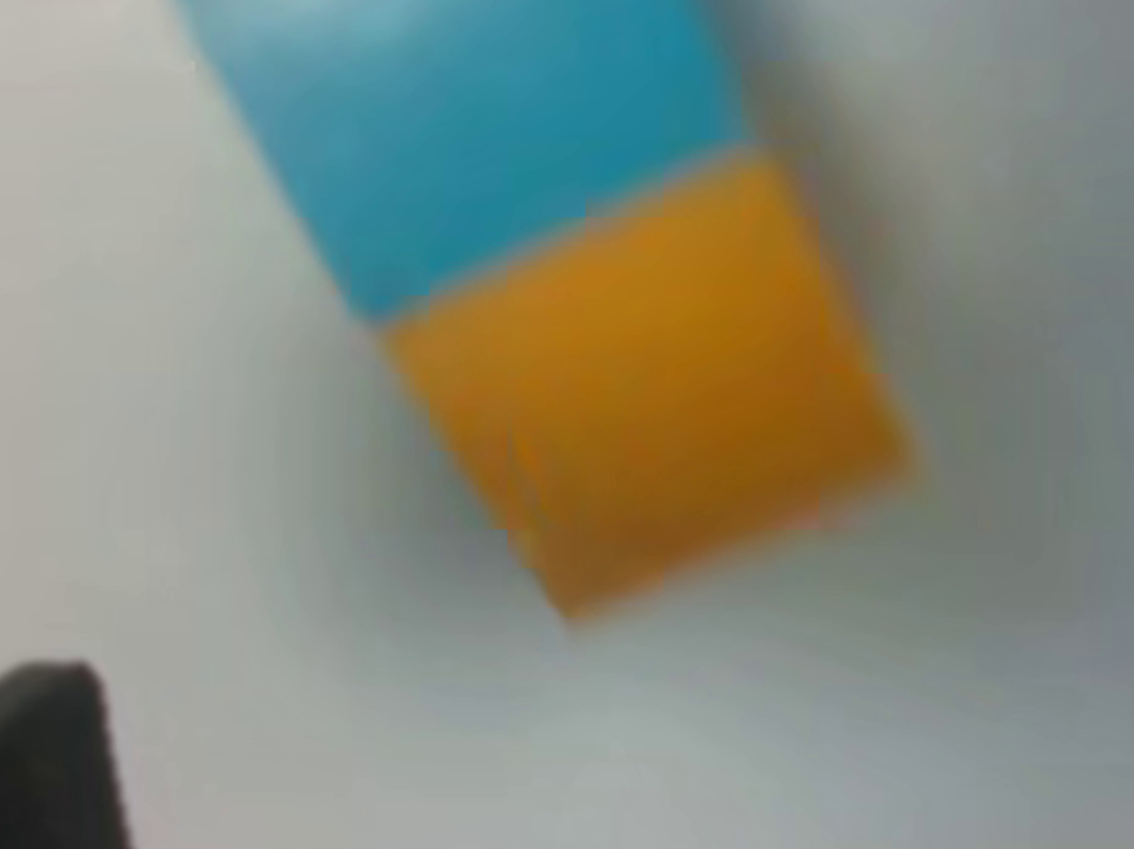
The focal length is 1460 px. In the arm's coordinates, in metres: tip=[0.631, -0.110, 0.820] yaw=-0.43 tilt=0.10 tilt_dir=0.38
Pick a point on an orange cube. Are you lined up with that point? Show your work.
Orange cube: at (640, 386)
Where the gripper would land: (683, 558)
Offset right in the picture ≈ -0.004 m
Offset up in the picture ≈ 0.019 m
Picture right, in the arm's axes = (cos(yaw), sin(yaw)) = (cos(-0.43), sin(-0.43)) = (0.909, -0.417)
Picture up, in the arm's axes = (-sin(yaw), cos(yaw)) = (0.417, 0.909)
Move = offset right × picture right + offset up × picture up = -0.004 × (0.909, -0.417) + 0.019 × (0.417, 0.909) = (0.004, 0.019) m
New position = tip + move = (0.631, -0.110) + (0.004, 0.019) = (0.635, -0.091) m
Length of the move = √(0.004² + 0.019²) = 0.019 m
Lined up (within 0.02 m)? 0.019 < 0.02, so yes
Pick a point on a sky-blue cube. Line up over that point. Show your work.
Sky-blue cube: at (469, 67)
Where the gripper would land: (683, 558)
Offset right in the picture ≈ -0.018 m
Offset up in the picture ≈ 0.050 m
Picture right, in the arm's axes = (cos(yaw), sin(yaw)) = (cos(-0.43), sin(-0.43)) = (0.909, -0.417)
Picture up, in the arm's axes = (-sin(yaw), cos(yaw)) = (0.417, 0.909)
Move = offset right × picture right + offset up × picture up = -0.018 × (0.909, -0.417) + 0.050 × (0.417, 0.909) = (0.004, 0.053) m
New position = tip + move = (0.631, -0.110) + (0.004, 0.053) = (0.635, -0.057) m
Length of the move = √(0.004² + 0.053²) = 0.053 m
Lined up to begin with (within 0.02 m)? 0.053 ≥ 0.02, so no
